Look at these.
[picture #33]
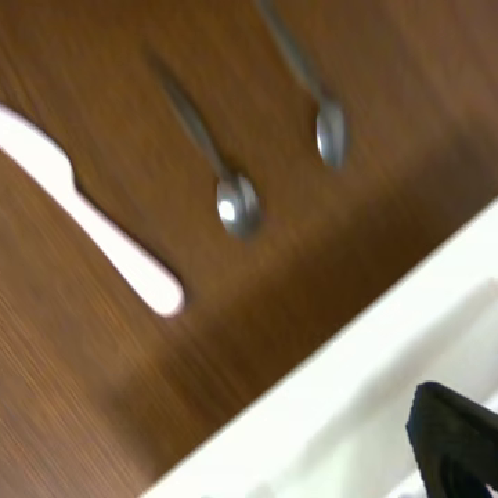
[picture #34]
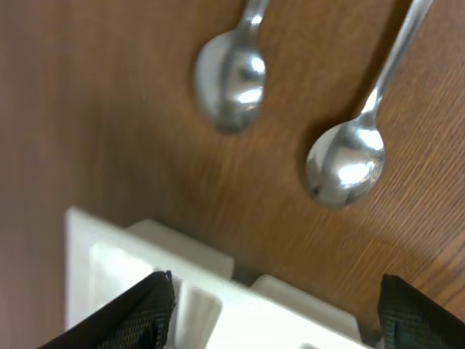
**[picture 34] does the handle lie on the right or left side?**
right

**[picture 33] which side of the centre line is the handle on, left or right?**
left

